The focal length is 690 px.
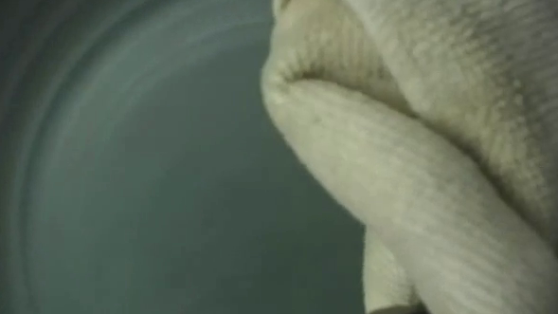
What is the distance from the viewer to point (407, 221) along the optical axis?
128 millimetres

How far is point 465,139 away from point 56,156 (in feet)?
0.424

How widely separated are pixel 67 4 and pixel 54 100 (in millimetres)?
30

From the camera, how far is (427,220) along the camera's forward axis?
0.414 ft

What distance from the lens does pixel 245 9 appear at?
192mm

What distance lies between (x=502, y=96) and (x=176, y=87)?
0.325 feet

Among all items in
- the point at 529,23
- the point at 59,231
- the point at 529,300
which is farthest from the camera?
the point at 59,231

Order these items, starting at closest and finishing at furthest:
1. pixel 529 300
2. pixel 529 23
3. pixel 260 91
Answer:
1. pixel 529 300
2. pixel 529 23
3. pixel 260 91

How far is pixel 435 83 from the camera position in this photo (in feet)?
0.439

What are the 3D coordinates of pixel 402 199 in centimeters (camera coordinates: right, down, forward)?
(2.3, 0.8, 12.9)

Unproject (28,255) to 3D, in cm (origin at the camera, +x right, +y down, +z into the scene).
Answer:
(-7.9, 3.1, 22.4)

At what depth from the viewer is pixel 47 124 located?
21.0cm

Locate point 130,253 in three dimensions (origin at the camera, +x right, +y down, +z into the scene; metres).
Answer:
(-0.046, 0.030, 0.217)

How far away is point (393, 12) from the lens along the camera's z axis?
0.133 meters

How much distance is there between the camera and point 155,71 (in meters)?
0.201

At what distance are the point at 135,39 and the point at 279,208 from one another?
0.062 metres

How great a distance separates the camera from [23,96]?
0.204m

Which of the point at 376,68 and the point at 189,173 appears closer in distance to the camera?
the point at 376,68

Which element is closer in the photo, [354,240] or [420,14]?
[420,14]

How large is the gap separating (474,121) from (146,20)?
0.330ft

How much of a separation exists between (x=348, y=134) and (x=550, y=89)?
0.044 meters

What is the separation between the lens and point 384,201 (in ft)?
0.430

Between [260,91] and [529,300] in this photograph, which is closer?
[529,300]
